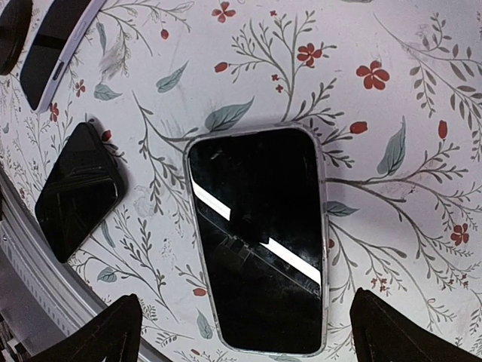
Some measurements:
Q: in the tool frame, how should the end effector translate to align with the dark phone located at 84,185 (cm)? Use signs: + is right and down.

(-12.5, -0.8)

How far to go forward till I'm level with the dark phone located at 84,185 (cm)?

9.6

